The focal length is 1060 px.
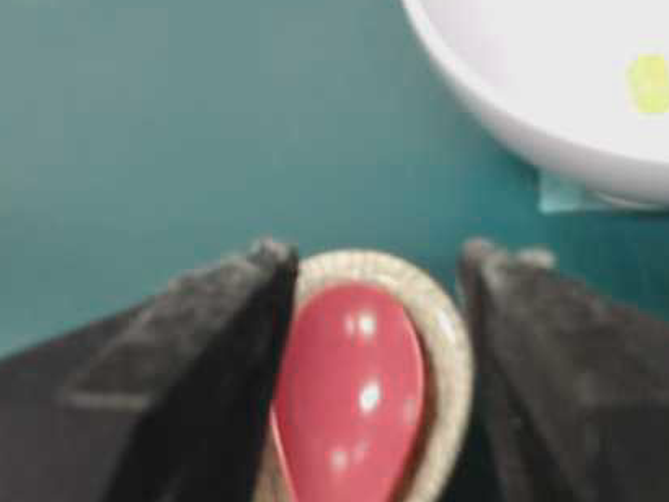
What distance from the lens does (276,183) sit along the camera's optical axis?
339mm

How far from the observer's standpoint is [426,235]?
322mm

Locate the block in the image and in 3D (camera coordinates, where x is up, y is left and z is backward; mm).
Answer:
(651, 85), at (51, -97, -320)

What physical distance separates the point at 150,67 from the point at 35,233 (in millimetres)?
79

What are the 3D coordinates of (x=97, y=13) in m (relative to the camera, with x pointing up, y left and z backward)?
(0.088, 0.088, -0.396)

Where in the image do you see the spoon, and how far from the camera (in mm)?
(351,403), 260 mm

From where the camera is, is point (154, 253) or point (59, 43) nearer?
point (154, 253)

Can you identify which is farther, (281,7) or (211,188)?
(281,7)

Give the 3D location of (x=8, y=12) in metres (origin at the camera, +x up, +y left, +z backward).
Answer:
(0.089, 0.121, -0.400)

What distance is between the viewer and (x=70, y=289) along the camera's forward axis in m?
0.318

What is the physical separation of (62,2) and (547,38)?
18.1 cm

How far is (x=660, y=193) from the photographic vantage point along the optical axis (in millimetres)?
254

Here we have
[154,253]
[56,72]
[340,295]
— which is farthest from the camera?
[56,72]

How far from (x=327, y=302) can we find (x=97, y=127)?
126mm

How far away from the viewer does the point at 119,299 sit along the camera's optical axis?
12.40 inches

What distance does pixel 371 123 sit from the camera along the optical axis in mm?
353

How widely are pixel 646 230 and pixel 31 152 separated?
199 mm

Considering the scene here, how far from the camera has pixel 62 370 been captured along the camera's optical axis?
0.097 meters

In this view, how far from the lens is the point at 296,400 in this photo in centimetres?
26.4
